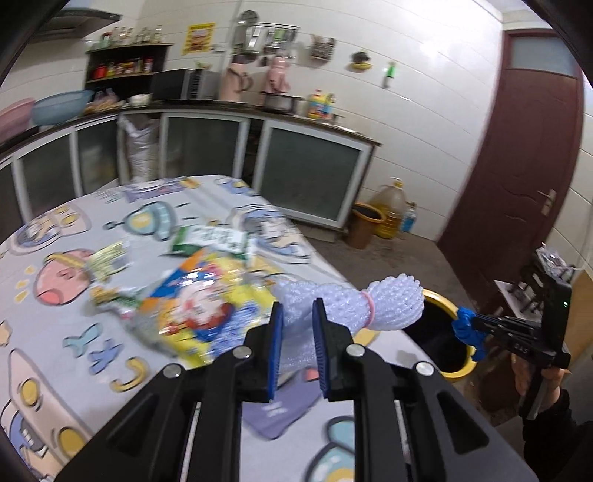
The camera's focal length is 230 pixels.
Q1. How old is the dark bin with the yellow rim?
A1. The photo can't show the bin's age, so I can't tell.

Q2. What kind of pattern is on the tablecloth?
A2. It has colourful cartoon-style drawings on a pale background.

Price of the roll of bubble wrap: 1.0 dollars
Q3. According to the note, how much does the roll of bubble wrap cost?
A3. The note says it costs 1.0 dollars.

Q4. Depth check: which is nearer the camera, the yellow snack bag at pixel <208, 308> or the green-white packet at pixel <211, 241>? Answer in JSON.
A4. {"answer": "yellow snack bag"}

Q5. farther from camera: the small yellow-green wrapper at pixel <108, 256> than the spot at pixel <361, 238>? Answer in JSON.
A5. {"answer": false}

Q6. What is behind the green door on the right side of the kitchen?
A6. The door is dark reddish-brown, not green, and it's closed.

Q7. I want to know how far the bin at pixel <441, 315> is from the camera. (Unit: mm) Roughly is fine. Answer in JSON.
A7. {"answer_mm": 524}

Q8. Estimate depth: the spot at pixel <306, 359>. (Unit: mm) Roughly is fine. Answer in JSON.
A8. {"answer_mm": 119}

